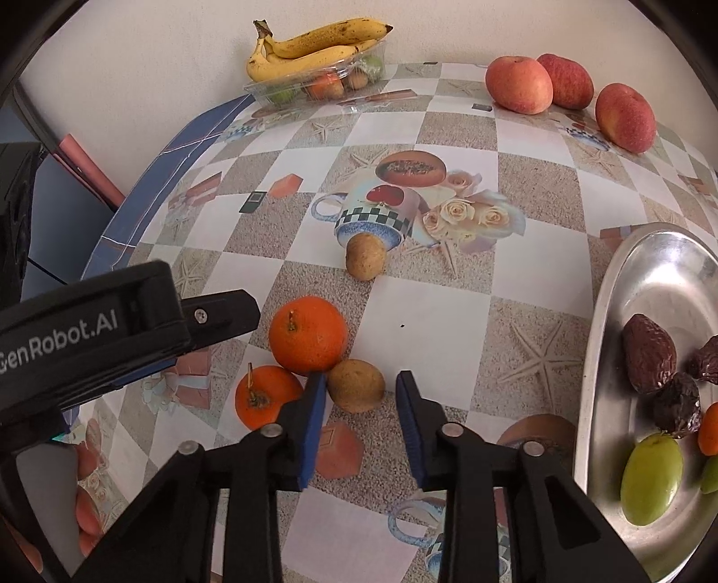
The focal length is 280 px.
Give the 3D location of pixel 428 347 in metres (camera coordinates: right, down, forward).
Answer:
(0.036, 0.020, 0.135)

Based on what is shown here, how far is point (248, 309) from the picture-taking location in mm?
112

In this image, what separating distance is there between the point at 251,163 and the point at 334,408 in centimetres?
25.3

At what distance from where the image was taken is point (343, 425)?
13.0 cm

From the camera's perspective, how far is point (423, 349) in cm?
13.5

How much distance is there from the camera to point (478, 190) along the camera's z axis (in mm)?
163

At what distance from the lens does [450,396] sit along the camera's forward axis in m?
0.123

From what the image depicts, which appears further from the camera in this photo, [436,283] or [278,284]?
[278,284]

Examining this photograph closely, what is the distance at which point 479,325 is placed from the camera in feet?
0.433

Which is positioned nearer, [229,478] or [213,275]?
[229,478]

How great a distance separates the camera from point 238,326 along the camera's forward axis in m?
0.104

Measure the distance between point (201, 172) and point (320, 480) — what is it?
1.171 ft

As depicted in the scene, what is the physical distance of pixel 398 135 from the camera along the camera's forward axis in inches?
8.01

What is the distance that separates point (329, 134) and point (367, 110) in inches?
2.10

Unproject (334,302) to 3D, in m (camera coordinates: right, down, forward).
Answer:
(-0.013, -0.003, 0.159)

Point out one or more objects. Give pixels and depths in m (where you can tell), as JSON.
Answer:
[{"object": "clear plastic box", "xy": [313, 80]}, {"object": "brown kiwi", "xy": [356, 384], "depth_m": 0.116}, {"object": "steel tray", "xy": [597, 340]}]

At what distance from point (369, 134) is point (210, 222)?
16.9 cm

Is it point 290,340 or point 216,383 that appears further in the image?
point 216,383
